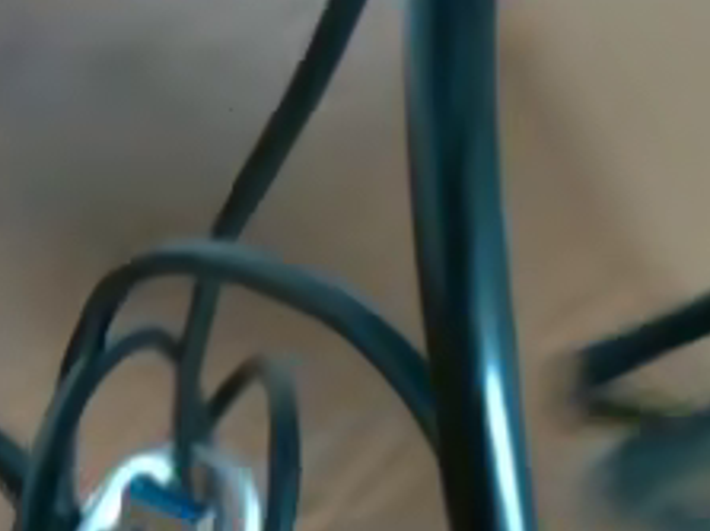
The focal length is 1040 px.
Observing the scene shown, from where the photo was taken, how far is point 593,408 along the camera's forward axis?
27.9 cm

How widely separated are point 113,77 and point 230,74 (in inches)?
3.43

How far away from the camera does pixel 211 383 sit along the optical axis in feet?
1.71

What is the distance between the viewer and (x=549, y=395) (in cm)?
70.3

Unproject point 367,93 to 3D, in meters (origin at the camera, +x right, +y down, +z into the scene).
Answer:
(0.013, -0.117, 0.743)

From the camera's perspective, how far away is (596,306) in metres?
0.81

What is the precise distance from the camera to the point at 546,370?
0.72 metres

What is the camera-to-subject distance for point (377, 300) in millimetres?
634

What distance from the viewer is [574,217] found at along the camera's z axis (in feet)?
2.83

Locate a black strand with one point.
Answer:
(469, 284)

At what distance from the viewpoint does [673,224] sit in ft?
3.01

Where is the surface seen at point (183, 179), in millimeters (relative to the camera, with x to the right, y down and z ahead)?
(-87, -44, 580)
